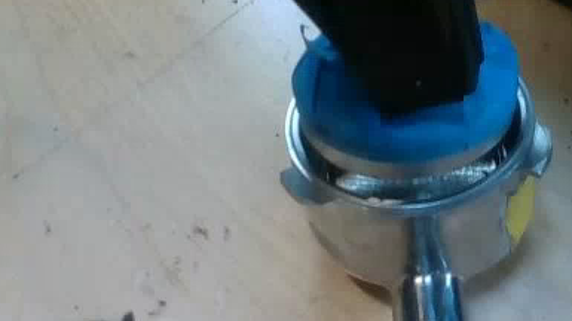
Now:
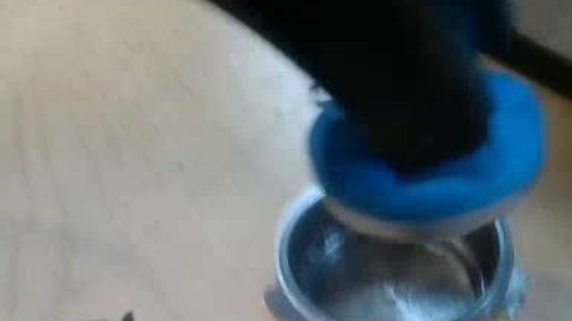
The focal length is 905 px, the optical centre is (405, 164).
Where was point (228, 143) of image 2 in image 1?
[182, 32]
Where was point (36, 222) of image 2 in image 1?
out of view
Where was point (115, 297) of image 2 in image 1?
[59, 183]
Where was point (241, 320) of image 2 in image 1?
[193, 207]
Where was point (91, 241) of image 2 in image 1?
[34, 127]
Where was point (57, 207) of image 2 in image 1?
out of view
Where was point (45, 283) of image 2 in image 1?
out of view
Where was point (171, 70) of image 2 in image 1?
out of view
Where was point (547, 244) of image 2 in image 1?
hidden
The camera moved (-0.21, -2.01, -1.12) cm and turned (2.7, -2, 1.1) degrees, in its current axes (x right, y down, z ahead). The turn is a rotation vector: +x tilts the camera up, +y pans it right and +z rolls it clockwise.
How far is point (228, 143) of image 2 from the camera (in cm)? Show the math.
Match in image 1: (182, 32)
Lens distortion: small
With the camera's turn undone = (182, 32) rotated by (-2.7, 2, -1.1) degrees = (214, 80)
Shift in y = 80 - 143 = -63 px
Pixels from centre = 80 - 164 = -84 px
Depth = (focal length * move down - pixels from centre * move ahead) / shift = (905 * (-2.01) - (-84) * (-1.12)) / (-63) = (-1819.05 - 94.08) / (-63) = -1913.13 / (-63) = 30.4 cm
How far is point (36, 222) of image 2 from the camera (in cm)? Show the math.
Match in image 1: out of view, so can't triangulate
Estimated depth ~ 29.0 cm
